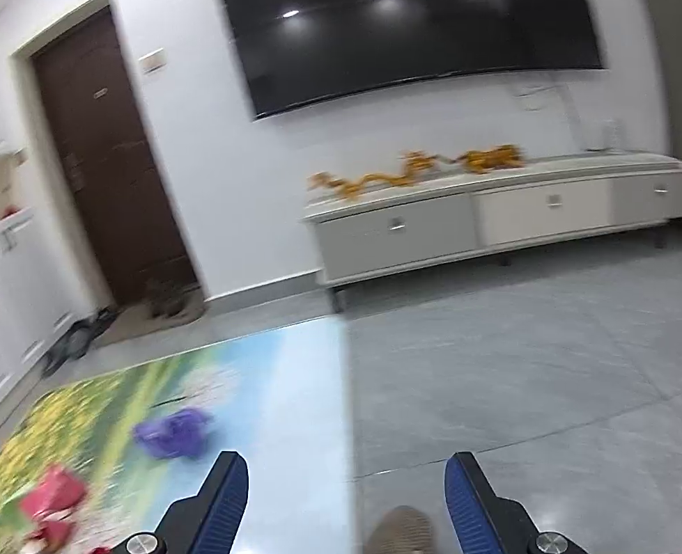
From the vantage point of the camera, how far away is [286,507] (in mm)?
307

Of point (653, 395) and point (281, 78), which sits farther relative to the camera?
point (281, 78)

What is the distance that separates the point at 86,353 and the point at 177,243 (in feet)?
2.894

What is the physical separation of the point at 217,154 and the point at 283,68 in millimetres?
480

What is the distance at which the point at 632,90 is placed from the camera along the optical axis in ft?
5.261

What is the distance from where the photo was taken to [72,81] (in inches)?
85.73

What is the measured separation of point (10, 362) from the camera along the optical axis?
1791mm

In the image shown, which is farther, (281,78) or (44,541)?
(281,78)

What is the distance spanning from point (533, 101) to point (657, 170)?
634mm

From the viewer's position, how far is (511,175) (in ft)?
5.026

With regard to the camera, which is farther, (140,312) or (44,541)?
(140,312)

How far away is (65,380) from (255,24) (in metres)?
1.958

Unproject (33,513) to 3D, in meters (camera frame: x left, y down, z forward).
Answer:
(0.326, 0.227, 0.310)

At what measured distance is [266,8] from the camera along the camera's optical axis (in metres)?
1.494

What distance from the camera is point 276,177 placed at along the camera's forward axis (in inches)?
72.42

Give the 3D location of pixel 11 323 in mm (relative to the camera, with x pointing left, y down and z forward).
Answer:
(1842, 165, 1875)

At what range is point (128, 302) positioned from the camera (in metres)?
2.739
